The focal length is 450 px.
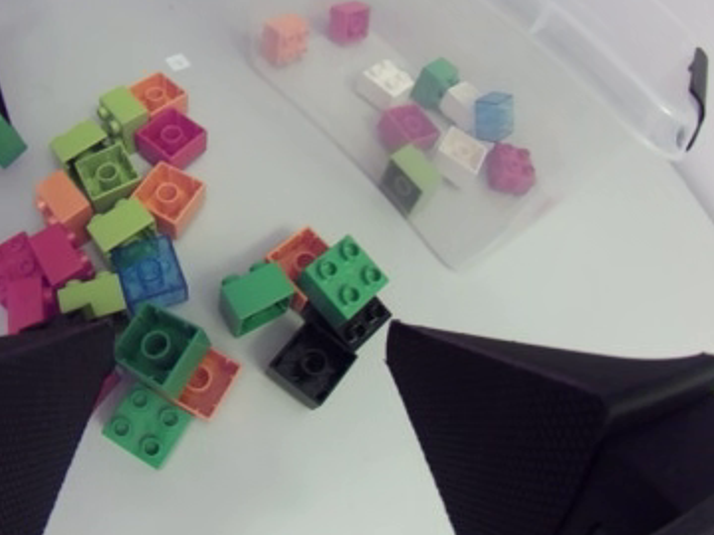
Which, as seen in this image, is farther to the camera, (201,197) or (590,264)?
(590,264)

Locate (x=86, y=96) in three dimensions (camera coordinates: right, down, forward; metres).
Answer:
(-0.191, -0.123, 0.264)

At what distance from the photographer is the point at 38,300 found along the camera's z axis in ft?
0.565

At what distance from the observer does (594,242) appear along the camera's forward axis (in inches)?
13.59

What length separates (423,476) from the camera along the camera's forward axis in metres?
0.226

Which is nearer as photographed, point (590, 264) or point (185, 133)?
point (185, 133)

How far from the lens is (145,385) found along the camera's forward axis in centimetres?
18.4

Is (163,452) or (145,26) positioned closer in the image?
(163,452)

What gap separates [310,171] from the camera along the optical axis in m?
0.289

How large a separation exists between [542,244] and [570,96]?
0.189 meters

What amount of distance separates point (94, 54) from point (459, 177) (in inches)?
11.42

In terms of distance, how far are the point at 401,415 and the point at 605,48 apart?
198mm

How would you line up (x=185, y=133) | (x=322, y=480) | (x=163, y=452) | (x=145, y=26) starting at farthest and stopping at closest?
(x=145, y=26), (x=185, y=133), (x=322, y=480), (x=163, y=452)

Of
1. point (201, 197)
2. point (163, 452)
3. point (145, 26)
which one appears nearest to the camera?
point (163, 452)

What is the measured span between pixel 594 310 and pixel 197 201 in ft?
0.956

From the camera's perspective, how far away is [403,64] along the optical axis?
8.24 inches

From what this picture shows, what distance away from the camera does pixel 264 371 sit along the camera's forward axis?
0.226 m

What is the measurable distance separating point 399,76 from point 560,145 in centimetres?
9.2

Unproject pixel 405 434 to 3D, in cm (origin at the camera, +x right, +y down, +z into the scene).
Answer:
(2.9, 9.0, 23.3)

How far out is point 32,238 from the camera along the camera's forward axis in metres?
0.183

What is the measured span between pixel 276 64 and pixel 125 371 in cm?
22.6

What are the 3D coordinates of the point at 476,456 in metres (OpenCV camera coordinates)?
(0.022, 0.032, 0.071)

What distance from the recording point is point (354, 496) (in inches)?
8.33
